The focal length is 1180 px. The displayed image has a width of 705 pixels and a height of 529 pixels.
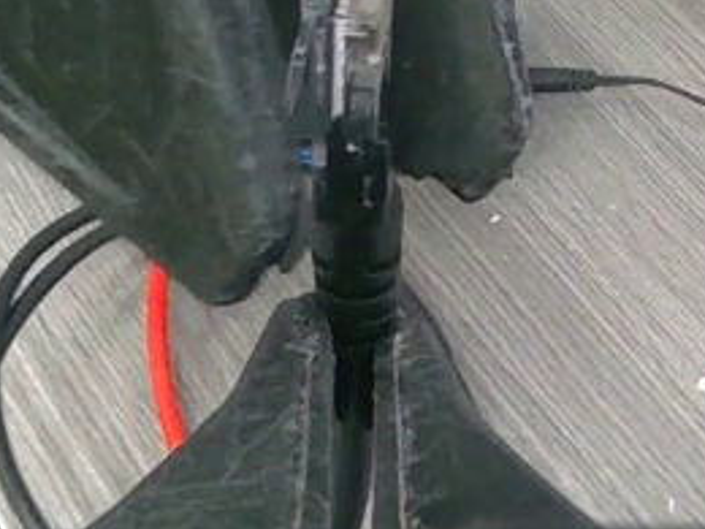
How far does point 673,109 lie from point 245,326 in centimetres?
15.3

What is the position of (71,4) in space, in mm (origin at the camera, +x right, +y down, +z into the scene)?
(-23, -22, 98)

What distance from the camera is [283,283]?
363 mm

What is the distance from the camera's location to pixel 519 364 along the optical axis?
1.140 feet

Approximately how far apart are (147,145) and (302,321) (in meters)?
0.043

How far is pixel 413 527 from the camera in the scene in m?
0.082

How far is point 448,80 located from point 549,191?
24.5 cm

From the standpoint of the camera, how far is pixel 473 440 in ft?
0.330

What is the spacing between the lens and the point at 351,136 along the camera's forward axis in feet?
0.394

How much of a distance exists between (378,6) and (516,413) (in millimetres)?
237

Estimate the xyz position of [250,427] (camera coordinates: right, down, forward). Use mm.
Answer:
(-9, 14, 104)

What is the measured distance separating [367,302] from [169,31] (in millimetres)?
46

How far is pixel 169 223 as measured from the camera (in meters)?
0.100

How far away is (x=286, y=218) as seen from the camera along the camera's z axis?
98mm

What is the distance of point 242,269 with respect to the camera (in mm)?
99

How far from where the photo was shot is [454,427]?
104mm

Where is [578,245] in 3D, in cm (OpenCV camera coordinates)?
(7.0, -0.6, 35.9)

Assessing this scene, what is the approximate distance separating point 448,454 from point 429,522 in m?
0.015
